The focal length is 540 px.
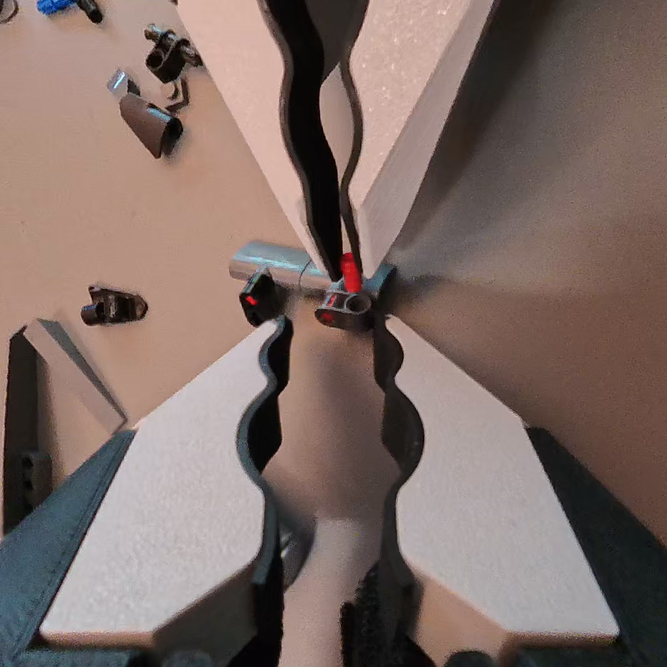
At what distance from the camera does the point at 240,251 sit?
0.559 feet

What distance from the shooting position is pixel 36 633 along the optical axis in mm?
60

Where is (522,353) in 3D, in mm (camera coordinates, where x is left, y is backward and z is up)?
(-51, -144, -6)

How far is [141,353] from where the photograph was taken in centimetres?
18.4

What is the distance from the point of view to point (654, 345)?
13.3 centimetres

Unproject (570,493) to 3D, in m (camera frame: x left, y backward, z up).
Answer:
(-0.036, -0.079, -0.025)

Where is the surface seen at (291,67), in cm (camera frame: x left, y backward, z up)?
(0.8, -10.8, 5.0)

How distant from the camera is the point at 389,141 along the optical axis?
0.109 metres

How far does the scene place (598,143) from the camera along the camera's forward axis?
14.4cm

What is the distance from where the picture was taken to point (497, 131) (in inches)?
6.00

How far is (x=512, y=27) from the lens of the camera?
154mm

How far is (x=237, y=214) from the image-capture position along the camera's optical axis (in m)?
0.177
